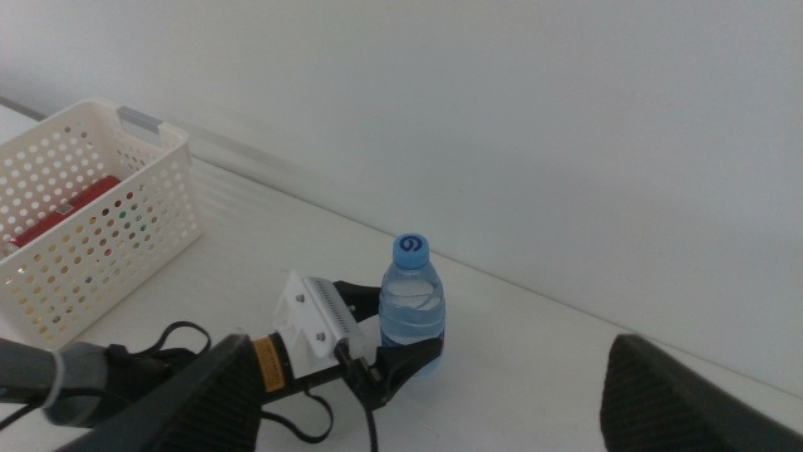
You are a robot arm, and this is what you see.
<question>How far does the bottle @ <410, 295> lie from the point of view of this shot? Use a full sentence.</question>
<answer>The range from the camera to the bottle @ <410, 295> is 49.2cm.</answer>
